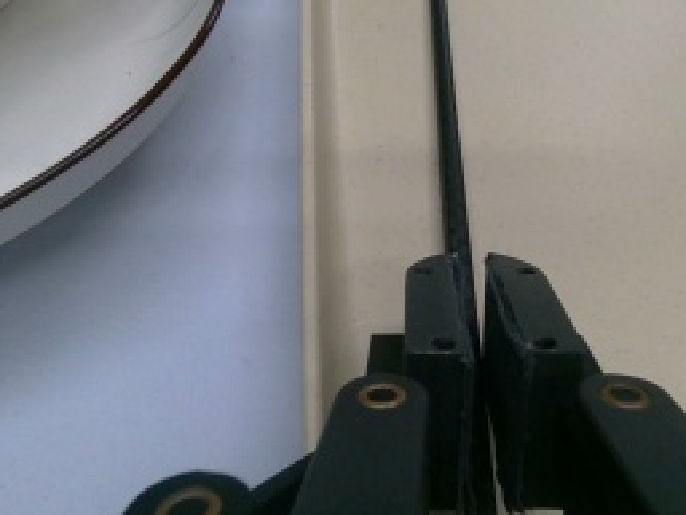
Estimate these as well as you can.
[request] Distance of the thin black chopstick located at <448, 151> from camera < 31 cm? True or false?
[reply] True.
